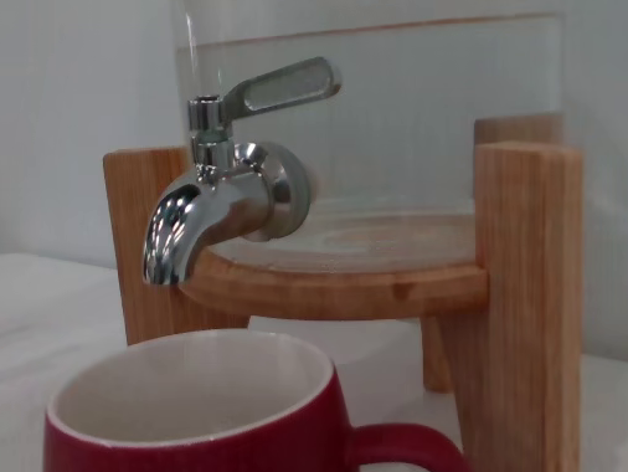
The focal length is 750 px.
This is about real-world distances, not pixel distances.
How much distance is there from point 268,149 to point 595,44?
223 millimetres

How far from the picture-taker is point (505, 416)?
247 millimetres

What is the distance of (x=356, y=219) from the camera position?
0.826 ft

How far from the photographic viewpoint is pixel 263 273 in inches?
9.99

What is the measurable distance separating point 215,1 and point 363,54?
0.05m

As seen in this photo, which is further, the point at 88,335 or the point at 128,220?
the point at 88,335

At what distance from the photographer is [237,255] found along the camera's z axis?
264mm

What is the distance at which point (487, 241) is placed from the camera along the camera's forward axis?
23.8cm

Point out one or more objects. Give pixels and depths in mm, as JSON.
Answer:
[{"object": "faucet", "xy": [220, 194], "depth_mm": 227}]

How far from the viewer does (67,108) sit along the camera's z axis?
0.67 m

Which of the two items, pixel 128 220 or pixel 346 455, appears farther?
pixel 128 220

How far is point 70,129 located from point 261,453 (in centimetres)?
55.8

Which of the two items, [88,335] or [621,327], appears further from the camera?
[88,335]

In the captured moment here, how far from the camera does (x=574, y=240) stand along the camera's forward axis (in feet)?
0.72

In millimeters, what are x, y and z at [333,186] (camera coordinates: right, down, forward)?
(6, -16, 249)

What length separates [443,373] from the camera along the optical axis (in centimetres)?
38.5

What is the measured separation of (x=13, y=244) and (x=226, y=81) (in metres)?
0.62

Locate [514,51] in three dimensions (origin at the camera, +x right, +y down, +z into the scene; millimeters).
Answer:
(67, -62, 251)
